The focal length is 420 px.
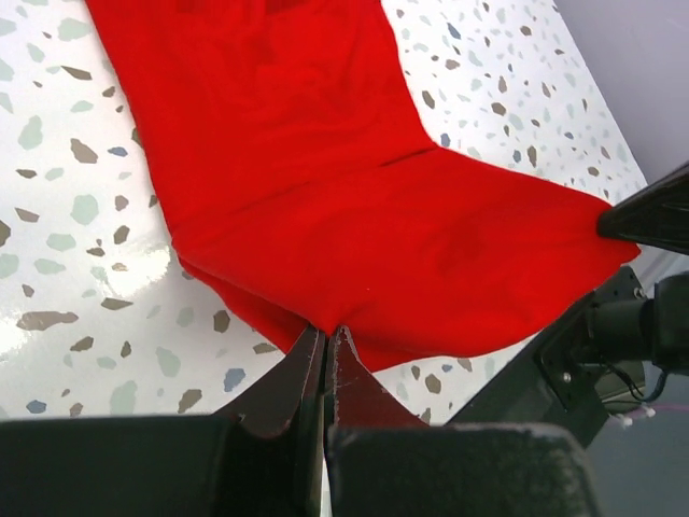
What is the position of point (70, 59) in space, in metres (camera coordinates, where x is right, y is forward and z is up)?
(-0.197, 0.291, 0.142)

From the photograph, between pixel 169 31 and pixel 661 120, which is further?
pixel 661 120

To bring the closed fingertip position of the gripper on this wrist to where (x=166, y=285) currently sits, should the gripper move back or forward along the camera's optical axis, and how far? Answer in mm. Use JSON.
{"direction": "forward", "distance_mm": 144}

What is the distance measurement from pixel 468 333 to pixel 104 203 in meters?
0.252

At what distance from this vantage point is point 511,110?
482mm

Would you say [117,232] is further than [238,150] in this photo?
No

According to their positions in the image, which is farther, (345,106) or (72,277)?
(345,106)

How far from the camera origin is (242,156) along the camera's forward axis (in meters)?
0.313

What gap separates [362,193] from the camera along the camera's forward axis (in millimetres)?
310

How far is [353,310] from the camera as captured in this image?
15.6cm

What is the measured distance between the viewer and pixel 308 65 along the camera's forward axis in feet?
1.161

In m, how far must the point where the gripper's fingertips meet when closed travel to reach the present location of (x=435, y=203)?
0.190

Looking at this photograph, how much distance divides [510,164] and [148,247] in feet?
1.231

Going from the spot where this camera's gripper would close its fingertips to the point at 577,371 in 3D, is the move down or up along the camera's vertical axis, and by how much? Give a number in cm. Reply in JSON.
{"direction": "down", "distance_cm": 9.0}

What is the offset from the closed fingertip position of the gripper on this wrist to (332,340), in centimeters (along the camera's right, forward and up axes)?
(0.3, -2.7, 0.2)

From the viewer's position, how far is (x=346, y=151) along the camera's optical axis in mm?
349

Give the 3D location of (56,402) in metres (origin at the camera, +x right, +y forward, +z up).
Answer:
(-0.180, 0.253, -0.086)

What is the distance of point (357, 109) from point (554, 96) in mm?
301

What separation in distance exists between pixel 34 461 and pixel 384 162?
13.66 inches

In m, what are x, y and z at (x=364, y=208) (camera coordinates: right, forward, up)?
(0.009, 0.300, 0.038)

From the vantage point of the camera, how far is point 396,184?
32.2 centimetres

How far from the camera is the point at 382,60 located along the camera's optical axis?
0.394 metres

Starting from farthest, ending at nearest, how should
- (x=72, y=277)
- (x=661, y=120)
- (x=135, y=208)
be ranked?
(x=661, y=120) > (x=135, y=208) > (x=72, y=277)

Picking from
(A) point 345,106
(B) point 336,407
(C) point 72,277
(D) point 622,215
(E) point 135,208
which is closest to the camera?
(B) point 336,407

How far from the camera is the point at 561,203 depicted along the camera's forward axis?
0.267 metres

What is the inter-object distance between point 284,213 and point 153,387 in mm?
145

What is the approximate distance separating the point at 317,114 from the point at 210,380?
22.4cm
